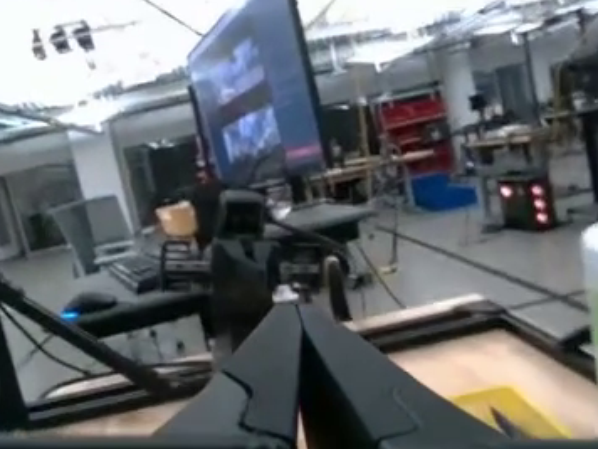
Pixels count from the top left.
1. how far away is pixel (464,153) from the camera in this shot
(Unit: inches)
approximately 219.4 in
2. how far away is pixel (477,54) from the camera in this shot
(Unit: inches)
approximately 213.3 in
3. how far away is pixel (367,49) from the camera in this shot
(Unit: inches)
approximately 210.3 in
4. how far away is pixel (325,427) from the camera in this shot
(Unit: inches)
approximately 3.2 in
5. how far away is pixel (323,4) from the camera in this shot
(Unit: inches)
approximately 206.1 in
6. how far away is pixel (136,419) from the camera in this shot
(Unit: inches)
approximately 29.4 in
